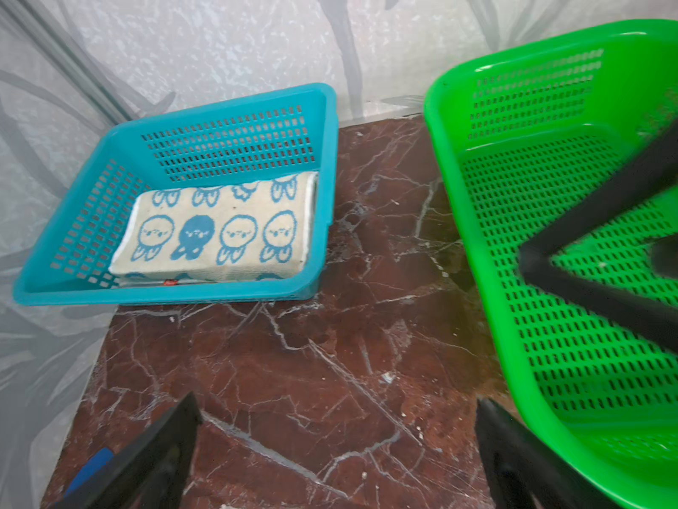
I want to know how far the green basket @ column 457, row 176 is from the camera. 25.7 centimetres
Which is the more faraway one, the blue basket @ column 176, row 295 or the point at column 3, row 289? the point at column 3, row 289
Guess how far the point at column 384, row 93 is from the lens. 46.6 centimetres
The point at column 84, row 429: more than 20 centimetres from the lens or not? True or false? true
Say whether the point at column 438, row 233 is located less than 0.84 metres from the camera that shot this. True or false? true
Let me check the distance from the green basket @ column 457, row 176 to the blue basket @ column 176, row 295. 27.0 centimetres
